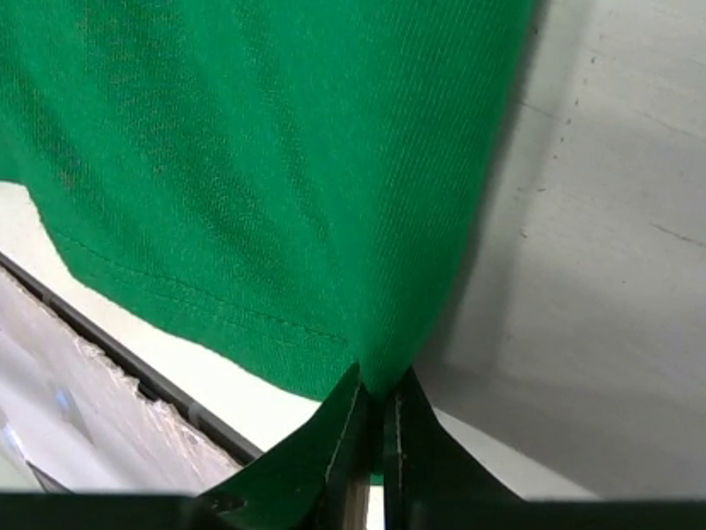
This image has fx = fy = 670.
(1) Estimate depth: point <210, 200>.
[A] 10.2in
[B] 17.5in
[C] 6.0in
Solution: C
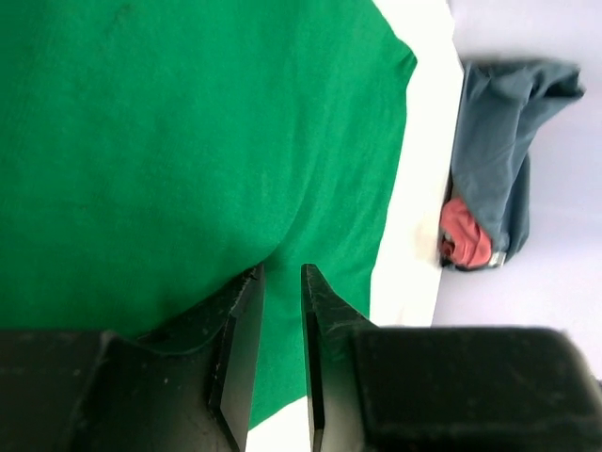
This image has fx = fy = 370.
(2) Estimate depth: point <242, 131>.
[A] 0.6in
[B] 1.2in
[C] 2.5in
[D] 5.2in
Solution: D
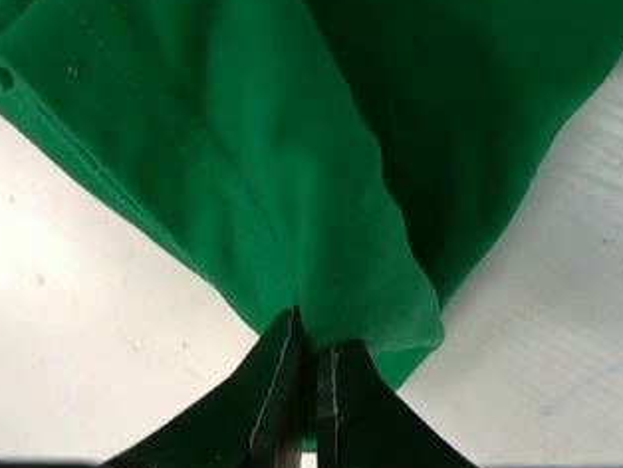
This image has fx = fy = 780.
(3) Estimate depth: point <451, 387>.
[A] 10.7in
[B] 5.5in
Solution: A
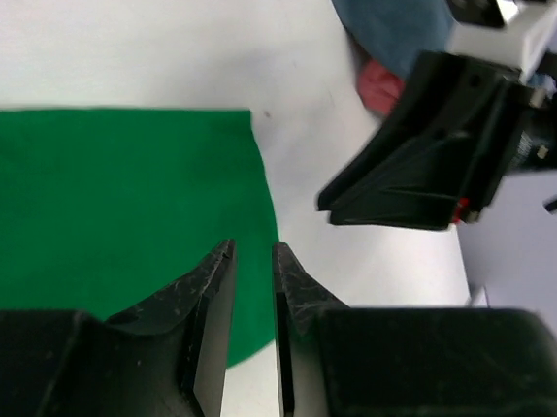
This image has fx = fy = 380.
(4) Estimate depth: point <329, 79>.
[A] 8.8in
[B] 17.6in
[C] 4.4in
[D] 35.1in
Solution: B
